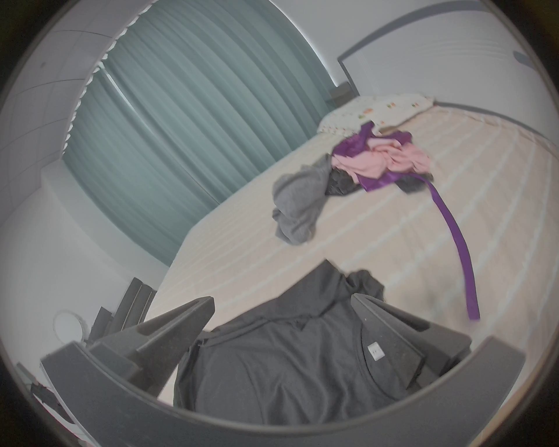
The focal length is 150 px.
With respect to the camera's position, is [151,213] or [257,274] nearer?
[257,274]

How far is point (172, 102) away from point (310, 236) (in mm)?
1724

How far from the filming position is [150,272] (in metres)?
1.869

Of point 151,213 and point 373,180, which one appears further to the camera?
point 151,213

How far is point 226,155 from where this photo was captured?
137.2cm

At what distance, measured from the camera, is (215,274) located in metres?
0.517

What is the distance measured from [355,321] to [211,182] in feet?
5.492

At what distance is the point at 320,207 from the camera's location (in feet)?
1.371

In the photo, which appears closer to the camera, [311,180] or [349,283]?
[349,283]

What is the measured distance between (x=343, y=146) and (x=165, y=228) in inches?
88.26

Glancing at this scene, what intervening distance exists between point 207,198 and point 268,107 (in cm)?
114.7

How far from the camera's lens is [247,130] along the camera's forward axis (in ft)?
4.154

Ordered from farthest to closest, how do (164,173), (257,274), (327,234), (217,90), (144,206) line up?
(144,206), (164,173), (217,90), (257,274), (327,234)

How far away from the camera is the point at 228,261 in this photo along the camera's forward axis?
522 mm

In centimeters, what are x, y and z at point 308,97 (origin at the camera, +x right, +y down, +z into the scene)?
(27.1, -119.0, 114.2)

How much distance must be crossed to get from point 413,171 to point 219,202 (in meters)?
1.707

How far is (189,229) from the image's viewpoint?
71.57 inches

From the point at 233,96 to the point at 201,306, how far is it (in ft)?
5.219

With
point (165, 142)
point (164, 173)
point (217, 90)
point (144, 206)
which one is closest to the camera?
point (217, 90)

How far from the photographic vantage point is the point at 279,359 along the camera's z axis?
20.0 cm

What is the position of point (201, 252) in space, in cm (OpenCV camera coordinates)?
(-42.7, 15.9, 76.4)

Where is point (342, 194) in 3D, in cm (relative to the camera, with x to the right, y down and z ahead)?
(17.9, -8.2, 40.3)

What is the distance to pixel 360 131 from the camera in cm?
34.7
